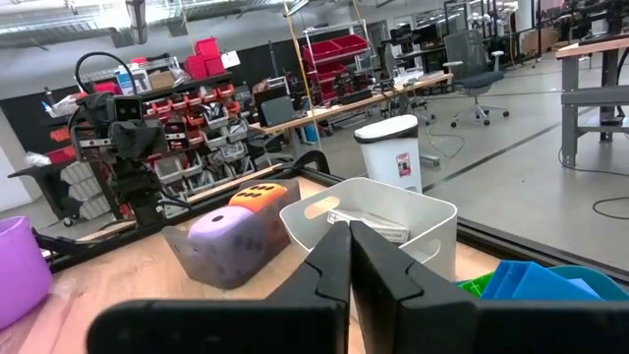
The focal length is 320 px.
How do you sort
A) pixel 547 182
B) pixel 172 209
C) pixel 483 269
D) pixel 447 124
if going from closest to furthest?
pixel 483 269, pixel 172 209, pixel 547 182, pixel 447 124

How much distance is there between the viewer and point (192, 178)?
242.0cm

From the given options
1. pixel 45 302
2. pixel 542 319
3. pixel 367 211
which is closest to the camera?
pixel 542 319

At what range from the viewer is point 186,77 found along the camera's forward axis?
2365mm

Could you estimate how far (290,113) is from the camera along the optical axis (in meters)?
2.635

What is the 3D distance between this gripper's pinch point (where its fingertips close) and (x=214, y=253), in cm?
34.4

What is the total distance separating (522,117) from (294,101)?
280.3cm

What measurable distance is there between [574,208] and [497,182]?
1.959ft

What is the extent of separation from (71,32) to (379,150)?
451.1cm

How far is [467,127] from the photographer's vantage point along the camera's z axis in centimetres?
393.1

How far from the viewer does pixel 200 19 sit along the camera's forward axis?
4.585 m

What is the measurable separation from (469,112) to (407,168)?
2.768 meters

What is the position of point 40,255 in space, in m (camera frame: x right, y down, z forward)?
(-0.468, 0.127, 0.535)

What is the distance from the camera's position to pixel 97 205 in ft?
8.329

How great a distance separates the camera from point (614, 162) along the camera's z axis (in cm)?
223.0

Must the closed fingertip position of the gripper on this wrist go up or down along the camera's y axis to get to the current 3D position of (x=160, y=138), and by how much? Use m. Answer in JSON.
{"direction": "up", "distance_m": 0.093}

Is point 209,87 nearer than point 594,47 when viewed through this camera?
No

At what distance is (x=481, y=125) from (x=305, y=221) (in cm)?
406.1

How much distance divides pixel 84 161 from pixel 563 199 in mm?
2451

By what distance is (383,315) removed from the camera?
6.6 cm

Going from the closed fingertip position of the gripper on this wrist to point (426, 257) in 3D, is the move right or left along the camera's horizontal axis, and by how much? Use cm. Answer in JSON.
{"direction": "right", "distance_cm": 9.4}

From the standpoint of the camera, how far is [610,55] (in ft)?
7.535

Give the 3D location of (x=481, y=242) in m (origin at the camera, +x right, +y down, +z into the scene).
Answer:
(0.193, 0.072, 0.368)

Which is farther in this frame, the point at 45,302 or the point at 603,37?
the point at 603,37

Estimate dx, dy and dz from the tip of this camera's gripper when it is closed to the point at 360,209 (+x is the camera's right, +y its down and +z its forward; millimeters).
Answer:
(55, 26, 363)

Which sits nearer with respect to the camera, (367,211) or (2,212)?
(367,211)

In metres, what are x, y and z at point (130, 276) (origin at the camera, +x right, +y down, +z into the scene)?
(-0.308, 0.160, 0.524)
